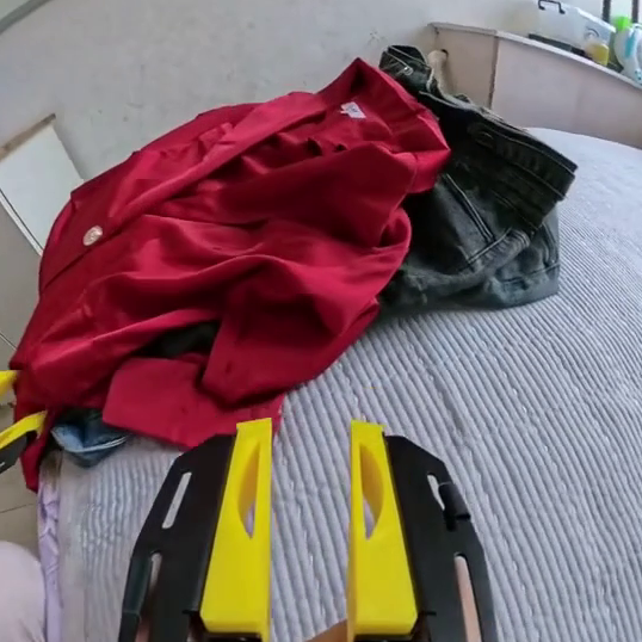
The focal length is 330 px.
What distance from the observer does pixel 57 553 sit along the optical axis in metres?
0.22

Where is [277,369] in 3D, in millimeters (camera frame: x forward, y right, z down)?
(293, -39, 42)

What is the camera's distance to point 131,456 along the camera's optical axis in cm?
26.7

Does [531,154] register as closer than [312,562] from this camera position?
No

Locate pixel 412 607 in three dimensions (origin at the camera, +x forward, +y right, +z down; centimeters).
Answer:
(4.8, 1.9, 5.5)

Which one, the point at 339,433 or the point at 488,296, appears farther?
the point at 488,296

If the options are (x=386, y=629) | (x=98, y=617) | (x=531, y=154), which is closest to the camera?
(x=386, y=629)

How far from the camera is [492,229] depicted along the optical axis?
325mm

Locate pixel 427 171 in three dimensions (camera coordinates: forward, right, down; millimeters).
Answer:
(288, 93, -138)

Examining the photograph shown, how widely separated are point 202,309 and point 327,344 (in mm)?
121

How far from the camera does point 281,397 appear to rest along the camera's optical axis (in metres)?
0.29

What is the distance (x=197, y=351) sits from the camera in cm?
30.4

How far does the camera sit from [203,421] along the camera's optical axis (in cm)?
27.6

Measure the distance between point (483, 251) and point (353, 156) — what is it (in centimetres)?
15.0

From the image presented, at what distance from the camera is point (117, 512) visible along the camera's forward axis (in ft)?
0.78

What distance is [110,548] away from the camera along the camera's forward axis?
0.706ft

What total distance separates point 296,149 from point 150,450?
34.7 centimetres

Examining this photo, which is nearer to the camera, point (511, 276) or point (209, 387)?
point (209, 387)

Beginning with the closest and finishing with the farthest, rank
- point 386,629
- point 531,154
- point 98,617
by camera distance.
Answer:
1. point 386,629
2. point 98,617
3. point 531,154

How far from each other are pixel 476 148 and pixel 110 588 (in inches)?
22.57

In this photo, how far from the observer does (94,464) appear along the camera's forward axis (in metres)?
0.27

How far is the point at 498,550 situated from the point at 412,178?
301 mm

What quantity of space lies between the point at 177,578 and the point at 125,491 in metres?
0.27
